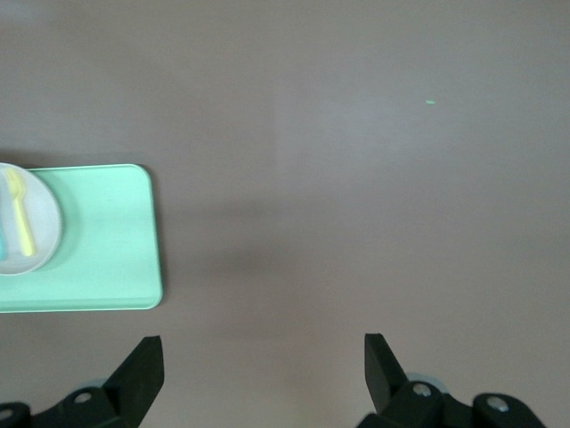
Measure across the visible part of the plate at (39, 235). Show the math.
Actual size ≈ 17.7 cm
Edge pixels: (31, 172), (31, 270)
Apparent size = 270 - 172 = 98 px
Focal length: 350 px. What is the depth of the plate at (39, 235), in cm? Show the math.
Depth = focal length × actual size / apparent size = 350 × 17.7 / 98 = 63.2 cm
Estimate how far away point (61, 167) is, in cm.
60.9
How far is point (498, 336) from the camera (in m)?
0.62
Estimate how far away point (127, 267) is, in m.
0.63
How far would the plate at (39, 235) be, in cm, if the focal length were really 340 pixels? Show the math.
Depth = focal length × actual size / apparent size = 340 × 17.7 / 98 = 61.4 cm
